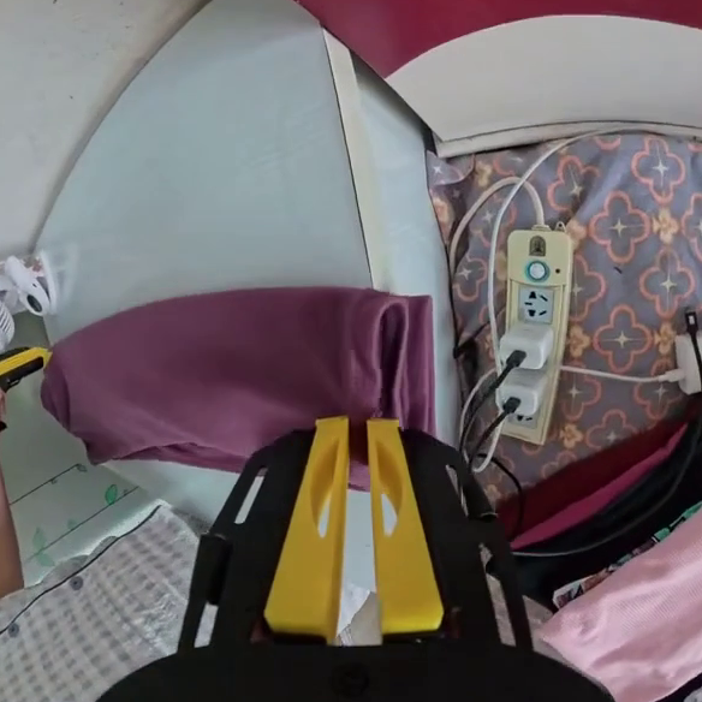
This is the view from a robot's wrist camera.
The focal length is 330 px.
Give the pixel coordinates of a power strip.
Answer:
(536, 302)
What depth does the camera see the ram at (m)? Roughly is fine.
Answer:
Not visible
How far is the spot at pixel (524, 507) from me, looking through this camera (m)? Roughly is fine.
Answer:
~0.37 meters
